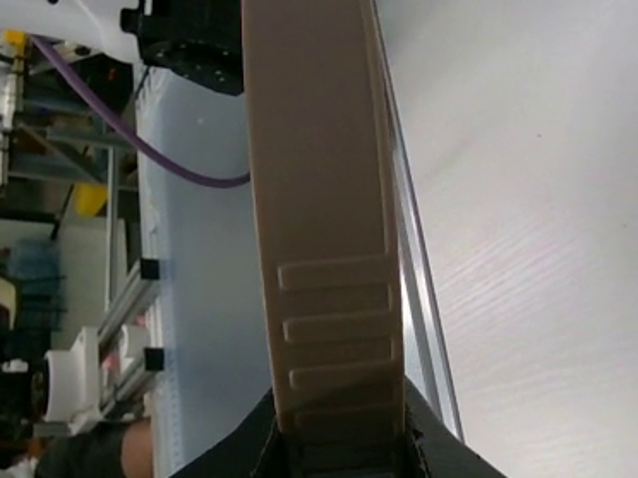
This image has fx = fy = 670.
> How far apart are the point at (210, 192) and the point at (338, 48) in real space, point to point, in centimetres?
65.0 centimeters
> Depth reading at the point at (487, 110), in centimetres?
36.3 centimeters
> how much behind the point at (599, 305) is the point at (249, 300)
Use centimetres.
33.5 centimeters
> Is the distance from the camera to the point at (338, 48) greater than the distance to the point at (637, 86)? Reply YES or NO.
NO
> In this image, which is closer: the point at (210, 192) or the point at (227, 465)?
The point at (227, 465)
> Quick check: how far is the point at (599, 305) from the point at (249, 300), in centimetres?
38.4 centimeters
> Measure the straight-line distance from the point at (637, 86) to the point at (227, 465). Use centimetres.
25.5 centimeters
